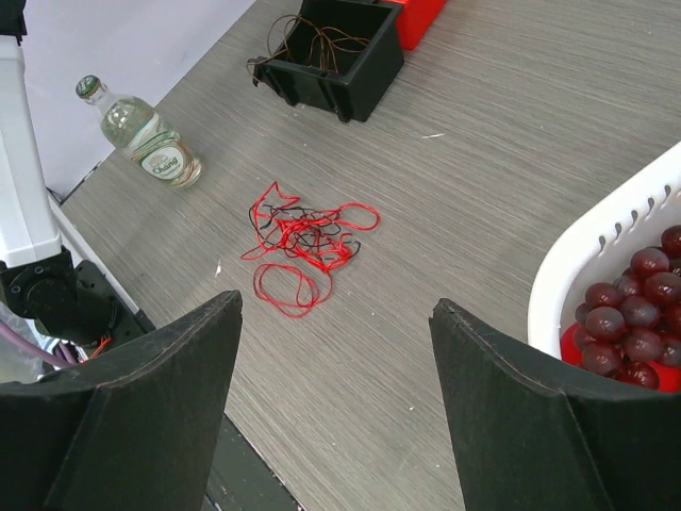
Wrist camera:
<question>Depth of the spot at (136,103) from the viewer, in centimetres?</question>
<answer>About 47.2 centimetres.</answer>
<question>Give me the depth of the spot at (505,315). (Unit: centimetres)</question>
<answer>About 37.1 centimetres.</answer>
<question>Estimate depth: the spot at (348,344). (Unit: centimetres)</question>
<answer>40.6 centimetres or so.</answer>
<question>nearer the camera? the spot at (51,126) or the spot at (418,417)</question>
<answer>The spot at (418,417).</answer>
<question>Say the depth of the spot at (246,229). (Unit: centimetres)</question>
<answer>That's 50.1 centimetres.</answer>
<question>What is the true 3D distance from the spot at (348,344) to the spot at (136,103), in centimetres?</question>
<answer>Around 36.0 centimetres, point to point.</answer>
<question>distance camera the spot at (531,364)
(Unit: centimetres)</question>
<answer>Looks like 8.5 centimetres.</answer>
<question>Find the real distance, not the image one, between the spot at (418,417) and the spot at (505,315). (Unit: centimetres)</question>
<answer>Straight line: 11.9 centimetres.</answer>
